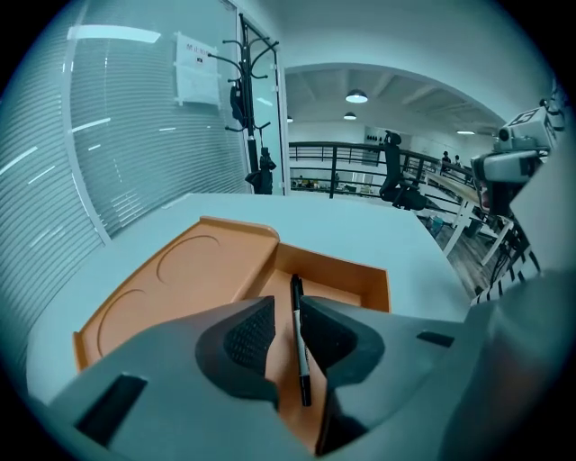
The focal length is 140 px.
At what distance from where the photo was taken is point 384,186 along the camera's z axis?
139.5 centimetres

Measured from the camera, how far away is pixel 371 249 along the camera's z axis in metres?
0.231

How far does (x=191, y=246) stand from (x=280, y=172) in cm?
198.9

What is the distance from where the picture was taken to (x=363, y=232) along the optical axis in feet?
0.909

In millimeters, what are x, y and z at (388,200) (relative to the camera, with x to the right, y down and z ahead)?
(1237, -385, 1408)

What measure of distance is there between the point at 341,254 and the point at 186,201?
0.657 m

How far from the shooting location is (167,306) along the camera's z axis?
0.089 m

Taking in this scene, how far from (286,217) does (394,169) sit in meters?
1.780

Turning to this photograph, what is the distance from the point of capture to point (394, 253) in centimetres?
21.7

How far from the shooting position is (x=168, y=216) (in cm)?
42.2

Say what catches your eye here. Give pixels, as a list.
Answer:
- black pen (297, 336)

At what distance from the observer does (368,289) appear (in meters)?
0.147

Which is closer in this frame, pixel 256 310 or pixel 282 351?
pixel 256 310

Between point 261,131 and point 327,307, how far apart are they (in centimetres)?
86.9

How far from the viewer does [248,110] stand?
0.594 meters

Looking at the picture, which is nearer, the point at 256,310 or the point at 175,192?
the point at 256,310

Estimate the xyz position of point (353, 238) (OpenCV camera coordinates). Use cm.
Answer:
(13.8, 1.3, 26.4)

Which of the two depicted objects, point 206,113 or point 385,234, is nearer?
point 385,234
